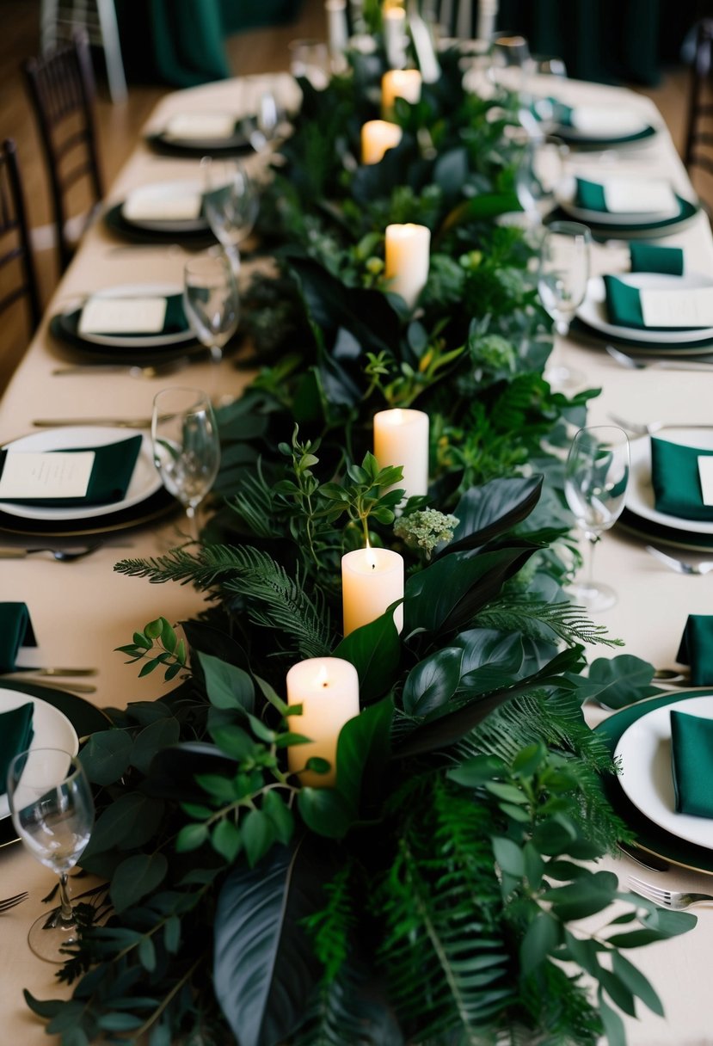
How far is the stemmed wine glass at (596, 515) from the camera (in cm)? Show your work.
Edges: (606, 425), (588, 611)
Real size parallel to the image plane ≈ 20.6 cm
Apparent size = √((606 - 588)² + (611 - 425)²) = 187 px
Focal length ≈ 1130 px
Distance from the camera = focal length · real size / apparent size = 1130 · 20.6 / 187 = 124.5 cm
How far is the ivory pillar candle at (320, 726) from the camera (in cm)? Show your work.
Edges: (322, 657), (325, 786)
Real size parallel to the image plane ≈ 10.0 cm
Apparent size = √((325 - 322)² + (786 - 657)²) = 129 px
Distance from the camera = focal length · real size / apparent size = 1130 · 10.0 / 129 = 87.6 cm
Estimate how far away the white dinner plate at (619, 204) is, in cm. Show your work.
Edges: (556, 197), (681, 204)
Real size parallel to the image plane ≈ 26.5 cm
Apparent size = √((681 - 556)² + (204 - 197)²) = 125 px
Distance from the camera = focal length · real size / apparent size = 1130 · 26.5 / 125 = 239.6 cm
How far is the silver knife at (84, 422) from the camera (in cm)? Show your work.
Edges: (31, 423), (151, 423)
Real size parallel to the image plane ≈ 18.3 cm
Apparent size = 151 - 31 = 120 px
Distance from the camera = focal length · real size / apparent size = 1130 · 18.3 / 120 = 172.3 cm
